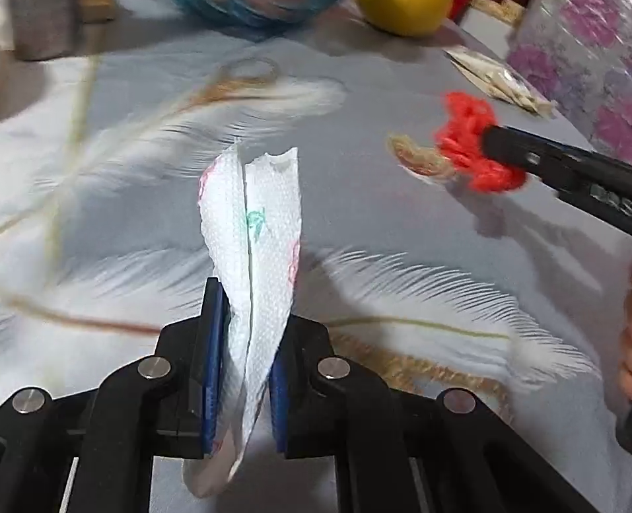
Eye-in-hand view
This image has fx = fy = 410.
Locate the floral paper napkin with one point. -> (255, 240)
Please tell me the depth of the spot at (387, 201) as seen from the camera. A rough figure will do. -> 25 centimetres
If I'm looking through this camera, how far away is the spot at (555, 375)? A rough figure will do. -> 21 centimetres
